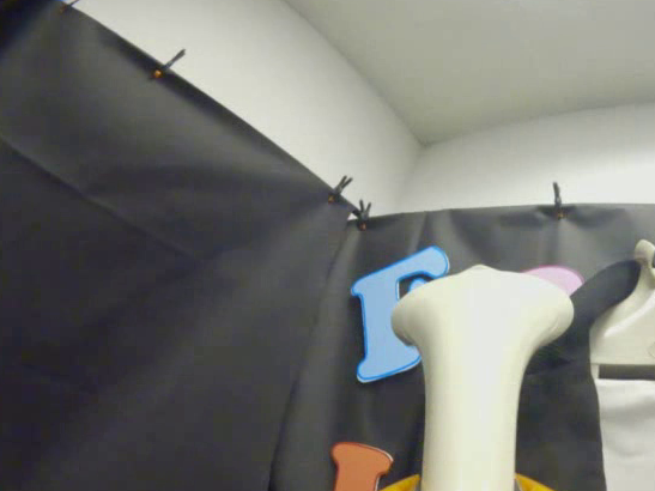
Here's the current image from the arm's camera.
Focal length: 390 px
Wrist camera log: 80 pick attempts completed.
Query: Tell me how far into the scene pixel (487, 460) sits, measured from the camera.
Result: 3.8in
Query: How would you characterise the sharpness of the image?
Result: Slightly soft
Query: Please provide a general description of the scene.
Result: The photo shows the corner of a room with pale walls and a pale ceiling, where dark fabric has been hung with clips. Colourful cut-out shapes, including a blue letter, are displayed against the fabric. A cream-coloured object with a flared top stands in front of them, and another pale object is partly visible at the right edge.
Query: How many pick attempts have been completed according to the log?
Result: 80 pick attempts
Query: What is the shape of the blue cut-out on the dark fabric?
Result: Like a capital letter F
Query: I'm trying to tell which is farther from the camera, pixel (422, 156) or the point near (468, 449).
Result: pixel (422, 156)
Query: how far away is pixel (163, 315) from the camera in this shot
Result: 28.8in
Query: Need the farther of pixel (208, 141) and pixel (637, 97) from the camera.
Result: pixel (637, 97)
